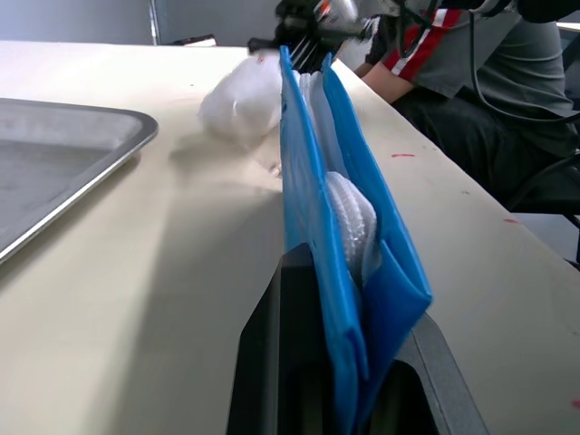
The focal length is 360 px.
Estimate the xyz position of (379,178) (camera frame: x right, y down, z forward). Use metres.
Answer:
(0.020, -0.009, 0.083)

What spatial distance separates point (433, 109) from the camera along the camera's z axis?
0.807 meters

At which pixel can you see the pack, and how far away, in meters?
(313, 173), 0.088 meters

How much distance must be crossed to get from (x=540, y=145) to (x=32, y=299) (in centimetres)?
104.5

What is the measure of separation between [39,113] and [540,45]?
38.67 inches

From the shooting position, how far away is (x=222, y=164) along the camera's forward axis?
0.255 metres

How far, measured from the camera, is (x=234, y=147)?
0.924 feet

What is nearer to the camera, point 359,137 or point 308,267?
point 308,267

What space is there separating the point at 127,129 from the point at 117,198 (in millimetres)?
77

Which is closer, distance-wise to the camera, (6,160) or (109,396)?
(109,396)

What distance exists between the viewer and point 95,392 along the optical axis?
11.3 cm

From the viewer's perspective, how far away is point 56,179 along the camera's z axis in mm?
237

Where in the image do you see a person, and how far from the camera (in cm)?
(507, 82), 83.7 cm

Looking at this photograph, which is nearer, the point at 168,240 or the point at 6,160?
the point at 168,240

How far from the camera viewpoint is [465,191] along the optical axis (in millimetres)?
235

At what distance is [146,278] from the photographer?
0.514 ft

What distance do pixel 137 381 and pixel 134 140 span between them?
16.4 centimetres

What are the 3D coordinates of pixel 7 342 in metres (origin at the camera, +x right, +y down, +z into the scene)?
(-0.107, 0.047, 0.131)

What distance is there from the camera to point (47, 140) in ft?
0.926
